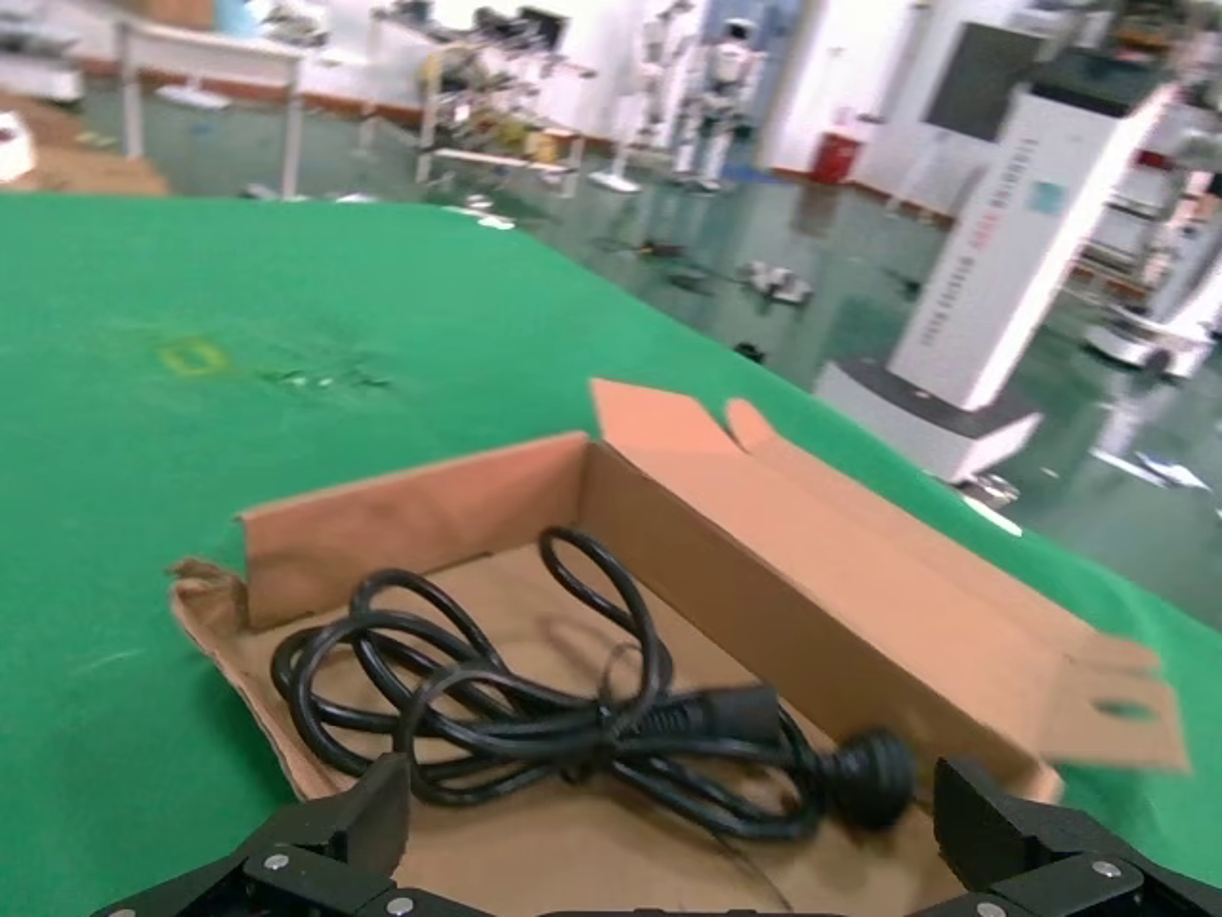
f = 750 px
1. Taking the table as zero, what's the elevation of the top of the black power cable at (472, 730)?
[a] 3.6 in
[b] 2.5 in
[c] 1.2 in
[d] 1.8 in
d
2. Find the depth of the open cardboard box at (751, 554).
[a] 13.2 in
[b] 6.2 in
a
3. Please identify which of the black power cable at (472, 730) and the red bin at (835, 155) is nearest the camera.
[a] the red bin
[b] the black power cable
b
